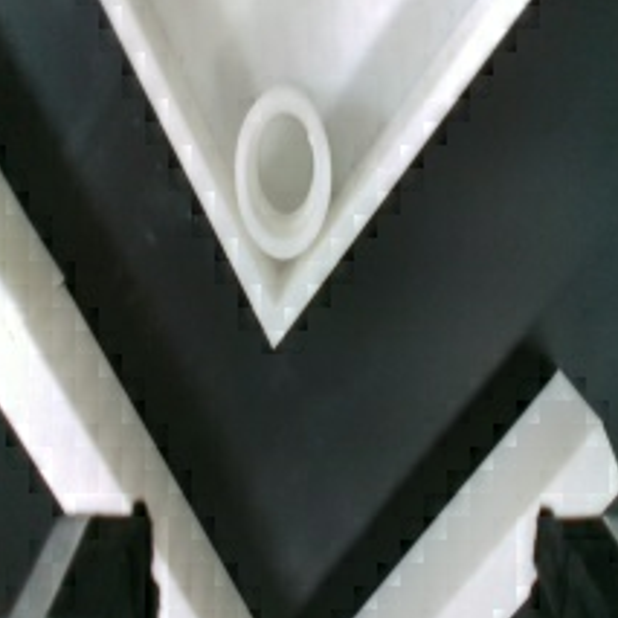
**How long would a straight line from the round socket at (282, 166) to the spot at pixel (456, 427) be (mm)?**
The direct distance between the round socket at (282, 166) and the spot at pixel (456, 427) works out to 102mm.

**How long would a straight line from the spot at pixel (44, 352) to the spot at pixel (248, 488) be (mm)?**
The direct distance between the spot at pixel (44, 352) and the spot at pixel (248, 488) works out to 88mm.

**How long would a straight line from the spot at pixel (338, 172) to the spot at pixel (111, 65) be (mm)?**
The direct distance between the spot at pixel (338, 172) and the spot at pixel (111, 65) works out to 90mm.

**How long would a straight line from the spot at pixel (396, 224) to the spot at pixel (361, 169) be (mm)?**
The direct distance between the spot at pixel (396, 224) and the spot at pixel (361, 169) works out to 23mm.

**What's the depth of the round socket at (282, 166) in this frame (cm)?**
The distance between the lens and the round socket at (282, 166) is 18.2cm.

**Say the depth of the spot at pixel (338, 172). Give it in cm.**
The camera is separated from the spot at pixel (338, 172) by 18.4cm.

